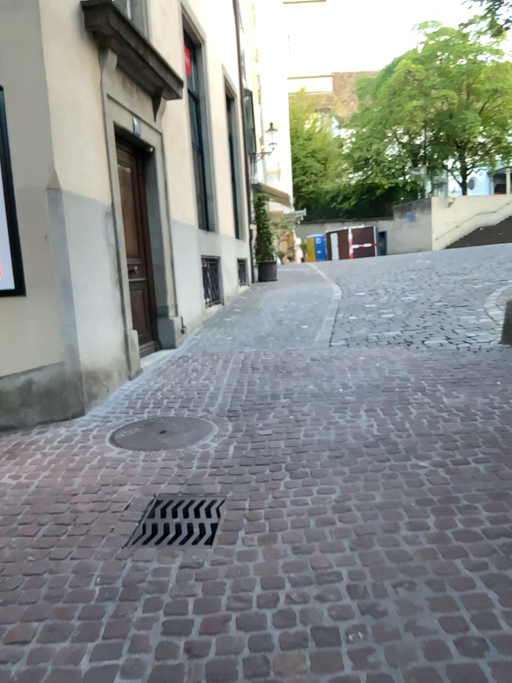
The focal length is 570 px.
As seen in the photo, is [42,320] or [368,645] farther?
[42,320]

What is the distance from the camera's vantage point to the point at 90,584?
2.19 meters

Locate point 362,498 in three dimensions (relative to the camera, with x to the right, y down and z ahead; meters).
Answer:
(0.51, 0.78, 2.71)

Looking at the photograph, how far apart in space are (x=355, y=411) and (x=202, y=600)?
221cm

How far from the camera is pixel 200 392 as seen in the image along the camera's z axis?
15.7ft

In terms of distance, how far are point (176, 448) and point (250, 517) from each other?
3.57ft

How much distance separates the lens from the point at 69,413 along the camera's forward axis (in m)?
4.32

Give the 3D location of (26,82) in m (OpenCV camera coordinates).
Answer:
(-1.60, -1.76, 4.00)

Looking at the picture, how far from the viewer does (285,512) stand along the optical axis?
2.67 metres

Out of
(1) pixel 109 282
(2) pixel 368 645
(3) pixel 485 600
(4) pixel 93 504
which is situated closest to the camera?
(2) pixel 368 645

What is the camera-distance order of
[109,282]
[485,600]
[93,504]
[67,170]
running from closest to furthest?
[485,600] < [93,504] < [67,170] < [109,282]

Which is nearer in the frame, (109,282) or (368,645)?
(368,645)

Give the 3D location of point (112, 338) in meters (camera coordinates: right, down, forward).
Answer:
(-1.22, 0.04, 4.91)

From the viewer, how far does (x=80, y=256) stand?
4.51 m

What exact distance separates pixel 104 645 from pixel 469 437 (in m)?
2.31

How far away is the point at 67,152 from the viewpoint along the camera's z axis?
4246mm

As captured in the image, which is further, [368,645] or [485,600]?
[485,600]

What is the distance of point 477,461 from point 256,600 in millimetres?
1530

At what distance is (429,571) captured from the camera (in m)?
2.09

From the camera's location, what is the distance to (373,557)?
221cm

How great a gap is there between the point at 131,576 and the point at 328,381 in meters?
2.86

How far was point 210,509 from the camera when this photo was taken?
2775mm

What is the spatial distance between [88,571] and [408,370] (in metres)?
3.30
